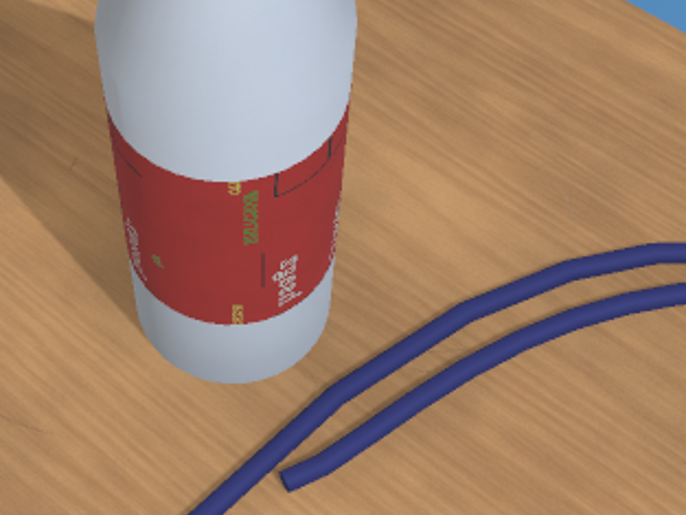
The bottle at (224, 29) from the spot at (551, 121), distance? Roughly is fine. 21 cm
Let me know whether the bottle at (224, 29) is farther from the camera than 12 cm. yes
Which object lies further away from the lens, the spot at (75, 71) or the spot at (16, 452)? the spot at (75, 71)
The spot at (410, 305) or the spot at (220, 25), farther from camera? the spot at (410, 305)
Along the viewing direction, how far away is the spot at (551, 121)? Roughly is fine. 49 cm
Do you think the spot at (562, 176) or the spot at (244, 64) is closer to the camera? the spot at (244, 64)
